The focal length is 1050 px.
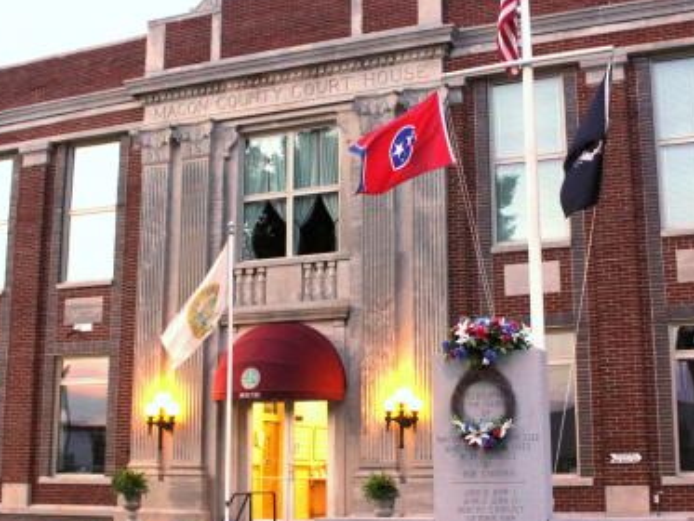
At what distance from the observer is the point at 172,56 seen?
2024 centimetres

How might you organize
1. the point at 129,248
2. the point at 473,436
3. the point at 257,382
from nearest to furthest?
the point at 473,436, the point at 257,382, the point at 129,248

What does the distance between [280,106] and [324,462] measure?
6406 millimetres

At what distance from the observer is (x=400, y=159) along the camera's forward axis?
41.5 feet

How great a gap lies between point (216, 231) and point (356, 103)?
344cm

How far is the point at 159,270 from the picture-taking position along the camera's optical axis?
62.9ft

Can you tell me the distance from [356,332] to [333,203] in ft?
8.00

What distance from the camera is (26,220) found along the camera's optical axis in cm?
2100

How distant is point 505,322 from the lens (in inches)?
368

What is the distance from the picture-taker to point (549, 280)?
666 inches

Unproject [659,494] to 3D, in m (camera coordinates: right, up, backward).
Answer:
(4.67, -3.49, -15.60)

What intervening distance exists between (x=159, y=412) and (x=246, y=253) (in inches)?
127

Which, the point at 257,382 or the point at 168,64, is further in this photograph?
the point at 168,64

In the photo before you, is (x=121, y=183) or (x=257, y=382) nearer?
(x=257, y=382)

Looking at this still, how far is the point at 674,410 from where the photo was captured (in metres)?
15.9

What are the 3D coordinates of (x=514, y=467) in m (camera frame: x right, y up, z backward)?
(1.44, -1.78, -8.97)

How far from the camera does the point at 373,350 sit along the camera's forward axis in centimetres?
1730

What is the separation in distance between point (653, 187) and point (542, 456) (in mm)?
8813

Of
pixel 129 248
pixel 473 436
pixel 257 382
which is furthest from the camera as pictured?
pixel 129 248

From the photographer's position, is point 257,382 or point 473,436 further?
point 257,382

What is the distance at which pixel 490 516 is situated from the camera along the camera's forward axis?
8.95m

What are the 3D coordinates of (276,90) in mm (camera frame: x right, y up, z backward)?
(-1293, 3114, -19145)

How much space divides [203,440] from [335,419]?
243 centimetres
